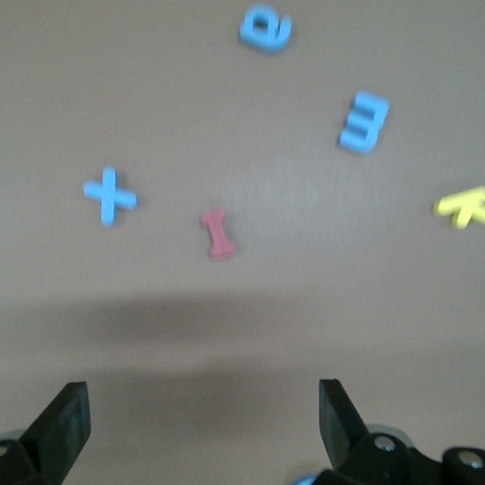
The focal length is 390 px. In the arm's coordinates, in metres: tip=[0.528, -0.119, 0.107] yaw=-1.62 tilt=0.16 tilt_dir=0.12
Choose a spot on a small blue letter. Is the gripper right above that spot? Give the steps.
Small blue letter: pixel (263, 30)
Where the gripper would land: (218, 336)
Gap right in the picture ≈ 0.034 m
Gap up in the picture ≈ 0.214 m
Picture right, in the arm's axes = (cos(yaw), sin(yaw)) = (cos(-1.62), sin(-1.62)) = (-0.049, -0.999)
Picture up, in the arm's axes = (-sin(yaw), cos(yaw)) = (0.999, -0.049)
Move = gap right × picture right + gap up × picture up = 0.034 × (-0.049, -0.999) + 0.214 × (0.999, -0.049) = (0.212, -0.044) m
Target = tip + move = (0.528, -0.119) + (0.212, -0.044) = (0.740, -0.163) m
Distance to move = √(0.212² + (-0.044)²) = 0.217 m
Lined up (within 0.02 m)? 0.217 ≥ 0.02, so no
